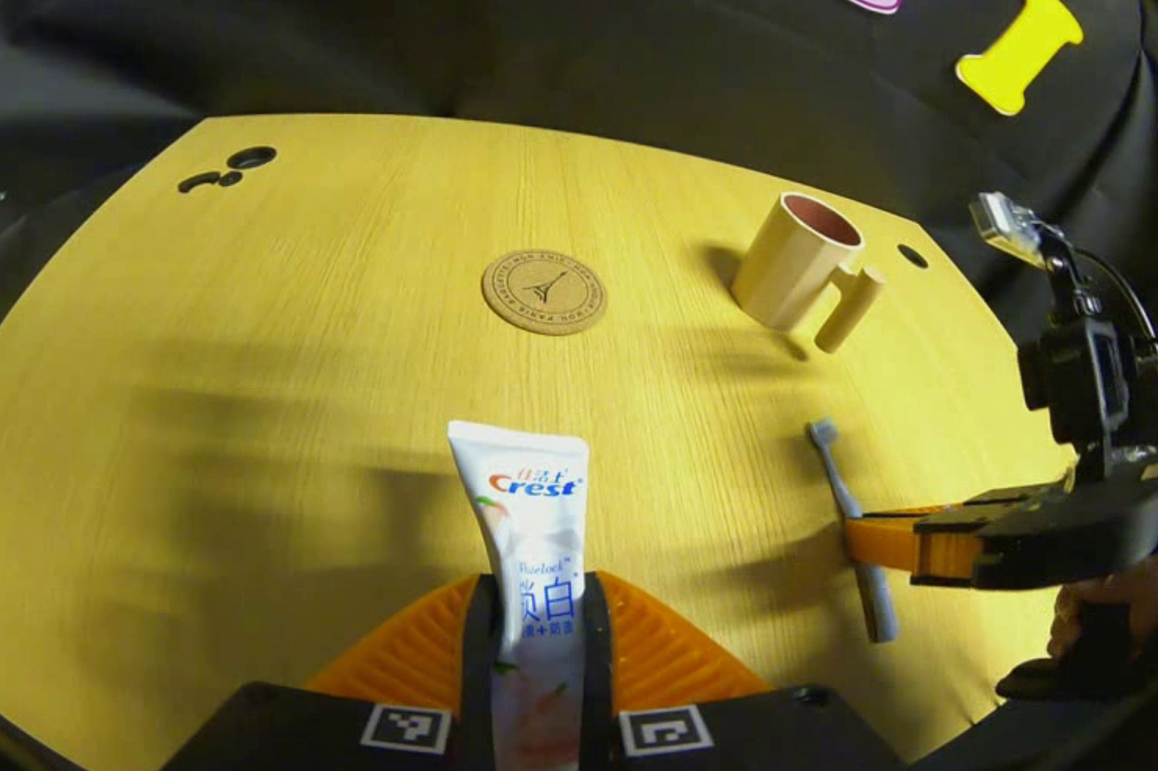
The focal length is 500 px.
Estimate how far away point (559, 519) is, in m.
0.13
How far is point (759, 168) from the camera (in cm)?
55.7
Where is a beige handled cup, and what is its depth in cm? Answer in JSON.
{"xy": [805, 251], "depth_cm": 32.0}
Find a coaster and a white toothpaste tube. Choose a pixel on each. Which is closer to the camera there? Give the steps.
Coaster: at (540, 290), depth: about 36.0 cm
White toothpaste tube: at (520, 465), depth: about 13.6 cm
Compare the depths: 13.6 < 36.0
Closer: white toothpaste tube
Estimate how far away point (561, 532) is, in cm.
13.0
